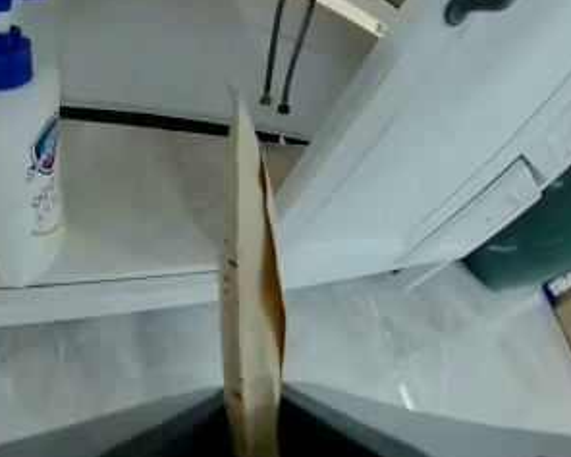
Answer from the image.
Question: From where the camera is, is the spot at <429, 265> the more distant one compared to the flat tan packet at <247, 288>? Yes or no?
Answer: Yes.

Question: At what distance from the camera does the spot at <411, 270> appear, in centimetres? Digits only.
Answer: 76.2

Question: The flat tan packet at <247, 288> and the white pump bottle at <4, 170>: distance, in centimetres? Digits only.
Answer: 14.1

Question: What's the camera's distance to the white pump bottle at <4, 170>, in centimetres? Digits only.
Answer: 10.9

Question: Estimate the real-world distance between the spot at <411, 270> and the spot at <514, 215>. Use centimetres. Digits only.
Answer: 30.7

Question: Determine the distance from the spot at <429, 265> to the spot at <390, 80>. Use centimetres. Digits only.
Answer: 67.9

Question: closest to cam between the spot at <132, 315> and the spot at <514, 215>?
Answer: spot at <132, 315>

